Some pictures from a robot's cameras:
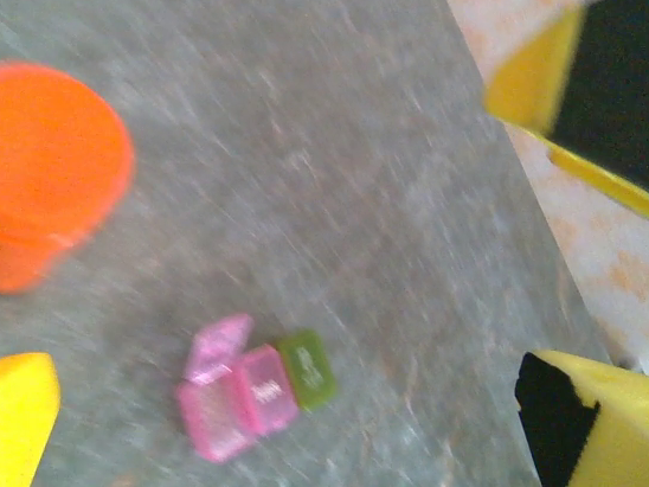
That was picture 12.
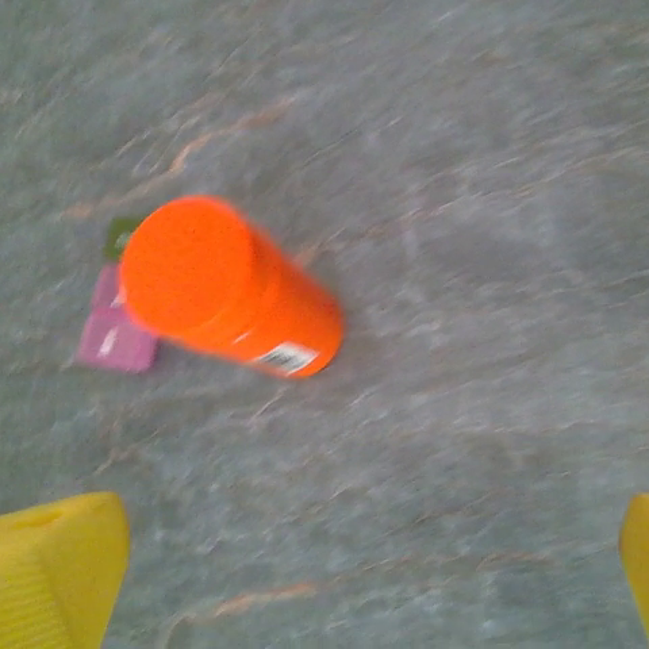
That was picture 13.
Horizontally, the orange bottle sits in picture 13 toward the left.
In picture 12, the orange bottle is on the left.
